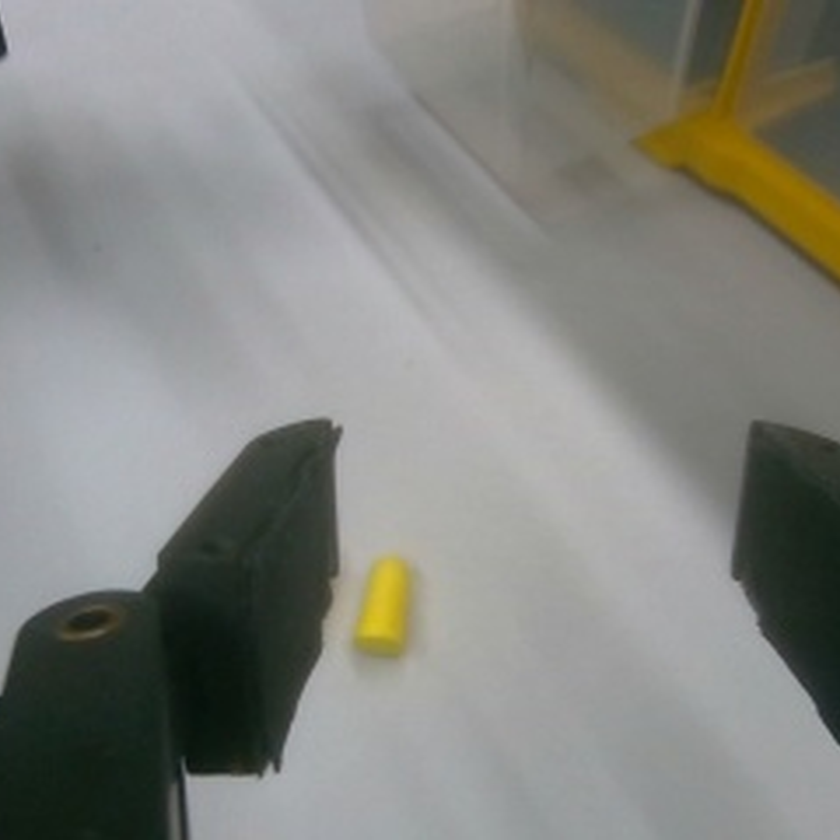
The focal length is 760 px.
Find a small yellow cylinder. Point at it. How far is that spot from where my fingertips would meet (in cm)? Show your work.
Where the fingertips would meet: at (527, 464), depth ~ 11.2 cm
Small yellow cylinder: at (390, 586), depth ~ 19.0 cm
Ahead = object depth - fingertip depth = 19.0 - 11.2 = 7.8 cm
Right of the fingertips ~ -2.8 cm
Down from the fingertips ~ 3.5 cm
Straight-line distance = sqrt(ahead**2 + right**2 + down**2) = sqrt(7.8**2 + (-2.8)**2 + 3.5**2) = 9.0 cm
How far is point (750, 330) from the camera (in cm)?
25.4
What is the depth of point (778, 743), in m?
0.180
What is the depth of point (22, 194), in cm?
29.1
